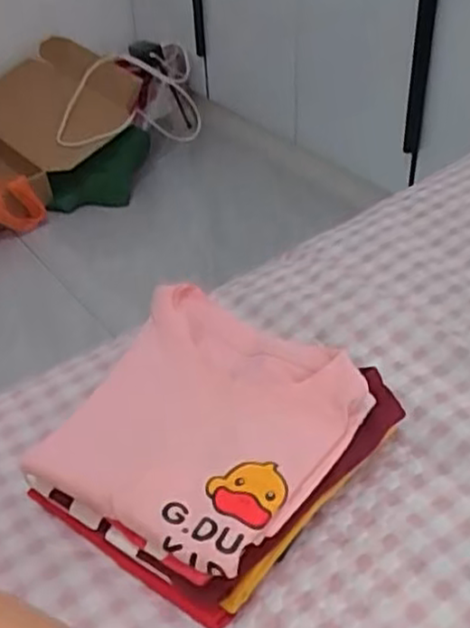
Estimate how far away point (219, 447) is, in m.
0.524
